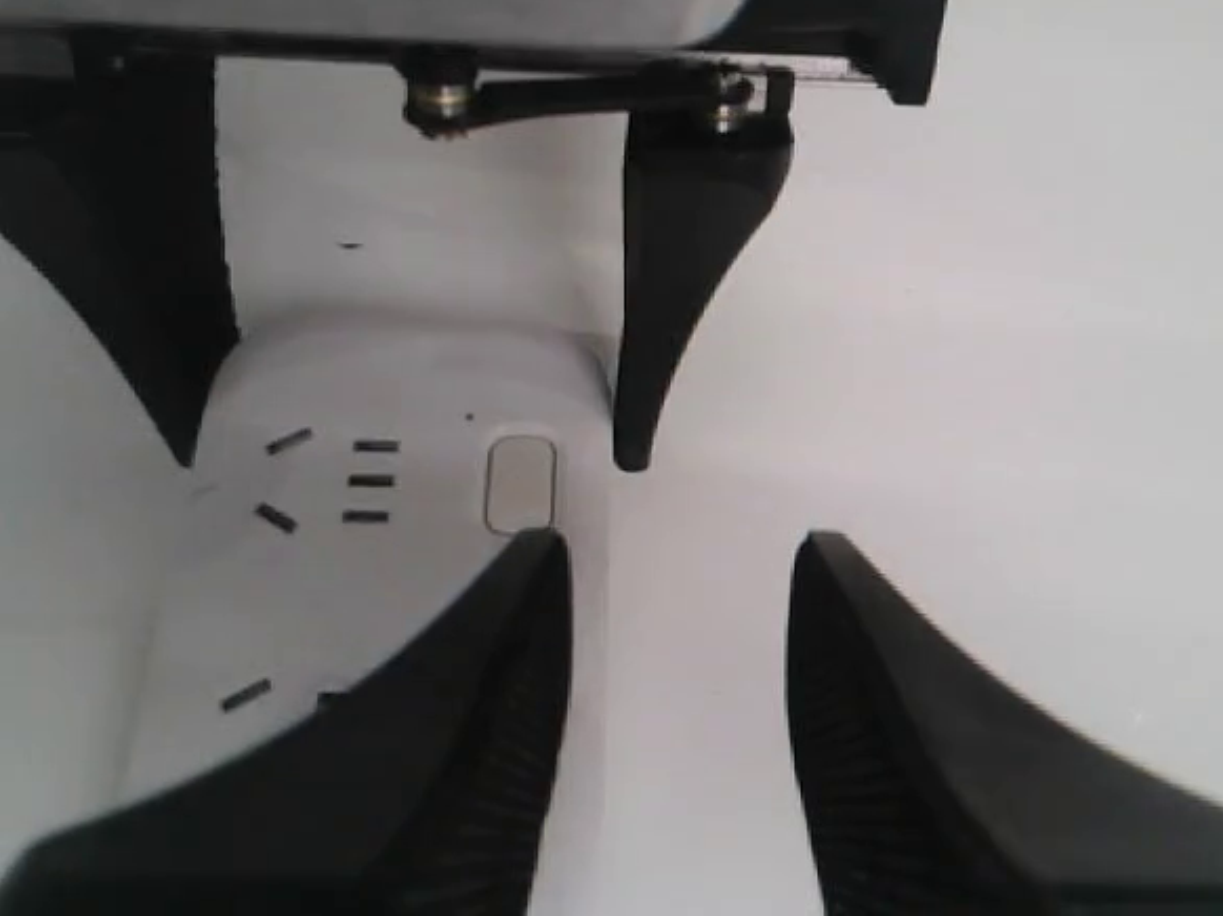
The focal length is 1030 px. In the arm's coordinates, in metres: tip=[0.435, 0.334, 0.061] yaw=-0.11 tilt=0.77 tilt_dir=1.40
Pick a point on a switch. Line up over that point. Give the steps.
Switch: at (520, 486)
Spot straight below the gripper: (642, 720)
Error right in the picture ≈ -0.023 m
Error up in the picture ≈ 0.036 m
Picture right, in the arm's axes = (cos(yaw), sin(yaw)) = (cos(-0.11), sin(-0.11)) = (0.994, -0.110)
Picture up, in the arm's axes = (-sin(yaw), cos(yaw)) = (0.110, 0.994)
Move = error right * picture right + error up * picture up = -0.023 * (0.994, -0.110) + 0.036 * (0.110, 0.994) = (-0.019, 0.038) m
Goal = tip + move = (0.435, 0.334) + (-0.019, 0.038) = (0.416, 0.372) m
Distance to move = sqrt((-0.019)^2 + 0.038^2) = 0.042 m
Lined up before the move (within 0.02 m)? 0.042 >= 0.02, so no
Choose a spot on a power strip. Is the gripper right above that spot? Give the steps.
Power strip: at (356, 580)
Spot straight below the gripper: (642, 720)
Error right in the picture ≈ -0.049 m
Error up in the picture ≈ 0.019 m
Picture right, in the arm's axes = (cos(yaw), sin(yaw)) = (cos(-0.11), sin(-0.11)) = (0.994, -0.110)
Picture up, in the arm's axes = (-sin(yaw), cos(yaw)) = (0.110, 0.994)
Move = error right * picture right + error up * picture up = -0.049 * (0.994, -0.110) + 0.019 * (0.110, 0.994) = (-0.047, 0.024) m
Goal = tip + move = (0.435, 0.334) + (-0.047, 0.024) = (0.388, 0.358) m
Distance to move = sqrt((-0.047)^2 + 0.024^2) = 0.053 m
Lined up (within 0.02 m)? 0.053 >= 0.02, so no
